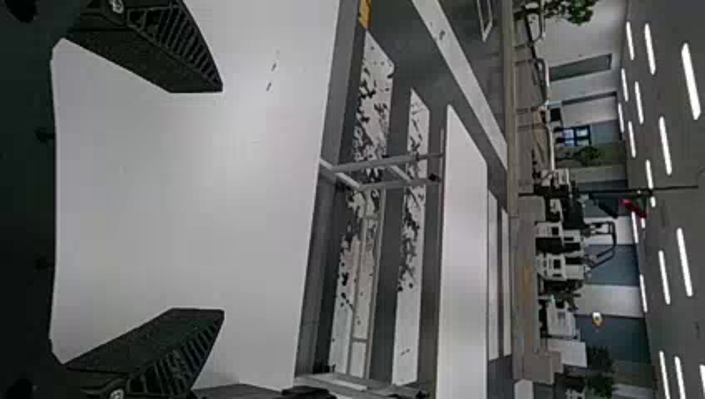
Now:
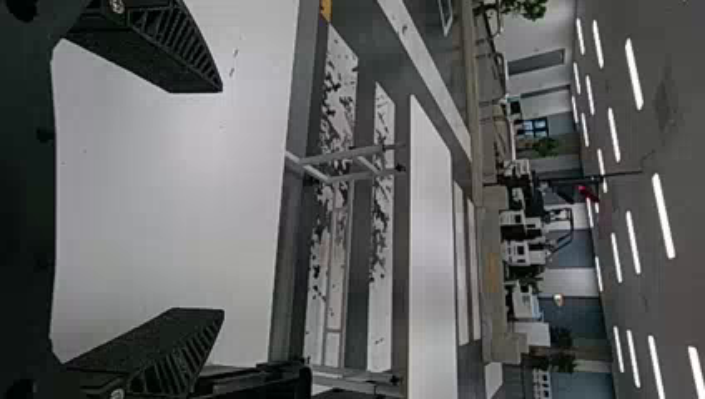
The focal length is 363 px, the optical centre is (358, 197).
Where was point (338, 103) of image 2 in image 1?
[372, 110]
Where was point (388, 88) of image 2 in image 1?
[423, 95]
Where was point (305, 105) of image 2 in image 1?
[339, 112]
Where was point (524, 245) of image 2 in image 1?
[561, 258]
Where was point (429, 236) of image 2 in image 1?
[462, 251]
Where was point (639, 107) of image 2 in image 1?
[695, 116]
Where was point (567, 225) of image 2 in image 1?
[609, 239]
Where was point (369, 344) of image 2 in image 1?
[395, 355]
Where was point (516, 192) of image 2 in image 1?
[554, 203]
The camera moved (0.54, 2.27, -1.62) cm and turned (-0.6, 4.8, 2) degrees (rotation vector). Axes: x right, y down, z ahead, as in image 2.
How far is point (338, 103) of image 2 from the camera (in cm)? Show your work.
Match in image 1: (372, 110)
Lens distortion: small
Corrected for the turn = (372, 110) rotated by (0.6, -4.8, -2) degrees = (338, 106)
Disparity in y = 106 - 103 = 3 px, too small to triangulate
Estimated depth ≈ 238.0 cm
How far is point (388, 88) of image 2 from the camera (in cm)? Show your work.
Match in image 1: (423, 95)
Lens distortion: small
Corrected for the turn = (423, 95) rotated by (0.6, -4.8, -2) degrees = (389, 90)
Disparity in y = 90 - 88 = 2 px, too small to triangulate
Estimated depth ≈ 321.5 cm
